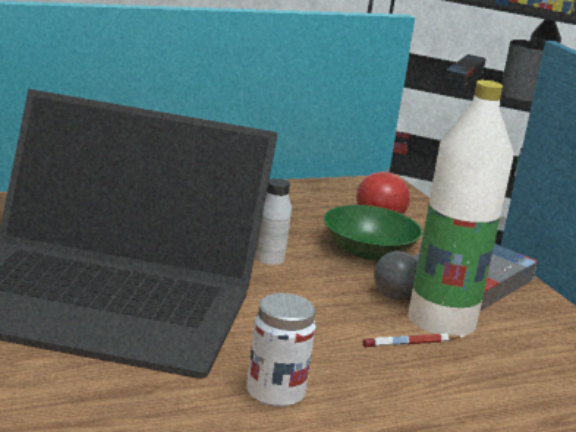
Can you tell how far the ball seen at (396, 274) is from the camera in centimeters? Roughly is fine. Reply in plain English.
The ball seen at (396, 274) is at a depth of 139 cm.

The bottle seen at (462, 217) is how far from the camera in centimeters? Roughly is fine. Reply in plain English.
The z-distance from the camera to the bottle seen at (462, 217) is 129 cm.

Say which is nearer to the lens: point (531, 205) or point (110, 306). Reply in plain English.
For point (531, 205) versus point (110, 306), closer to the camera is point (110, 306).

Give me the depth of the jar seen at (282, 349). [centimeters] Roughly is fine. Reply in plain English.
Seen from the camera, the jar seen at (282, 349) lies at a depth of 112 cm.

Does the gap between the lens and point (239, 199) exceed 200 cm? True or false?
False

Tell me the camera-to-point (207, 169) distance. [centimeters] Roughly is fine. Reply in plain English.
From the lens, point (207, 169) is about 140 cm away.

